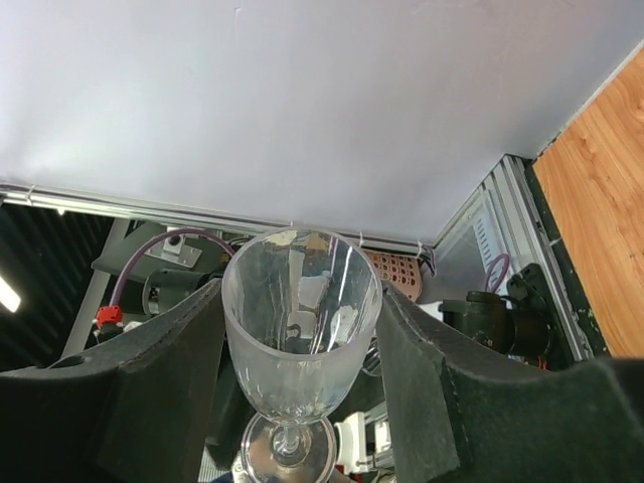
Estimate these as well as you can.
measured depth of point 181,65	546 mm
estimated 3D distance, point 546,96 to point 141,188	722 mm
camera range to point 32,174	734 mm
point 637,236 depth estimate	426 mm
